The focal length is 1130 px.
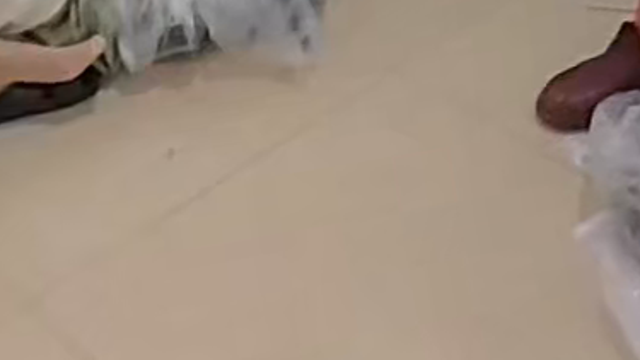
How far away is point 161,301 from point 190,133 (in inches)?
10.72

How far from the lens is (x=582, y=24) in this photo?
1712mm

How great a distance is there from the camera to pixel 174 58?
4.853 ft

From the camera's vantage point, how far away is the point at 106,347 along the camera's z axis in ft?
3.860

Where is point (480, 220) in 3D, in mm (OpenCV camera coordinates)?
(180, 46, 1269)

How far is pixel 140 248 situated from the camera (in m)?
1.309

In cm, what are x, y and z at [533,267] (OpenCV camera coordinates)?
(22.9, 9.3, 121.7)

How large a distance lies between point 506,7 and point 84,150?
25.96 inches

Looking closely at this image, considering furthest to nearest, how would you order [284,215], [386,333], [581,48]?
[581,48] > [284,215] > [386,333]

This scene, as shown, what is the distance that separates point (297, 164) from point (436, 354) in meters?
0.331

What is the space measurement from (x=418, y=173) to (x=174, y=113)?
334mm

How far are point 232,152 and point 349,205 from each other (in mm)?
185

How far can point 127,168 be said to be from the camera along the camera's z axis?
139.7 centimetres

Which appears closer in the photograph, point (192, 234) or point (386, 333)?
point (386, 333)

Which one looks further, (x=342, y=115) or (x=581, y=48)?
(x=581, y=48)

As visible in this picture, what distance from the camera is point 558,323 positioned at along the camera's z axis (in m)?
1.168

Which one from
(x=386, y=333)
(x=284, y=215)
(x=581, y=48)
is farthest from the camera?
(x=581, y=48)

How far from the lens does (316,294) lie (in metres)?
1.219

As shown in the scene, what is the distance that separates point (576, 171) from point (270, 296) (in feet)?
1.311

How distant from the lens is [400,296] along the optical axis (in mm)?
1203

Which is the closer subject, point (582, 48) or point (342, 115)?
point (342, 115)

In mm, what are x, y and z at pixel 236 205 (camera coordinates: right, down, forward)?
(-99, 30, 1342)

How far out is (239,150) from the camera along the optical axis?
4.617 ft
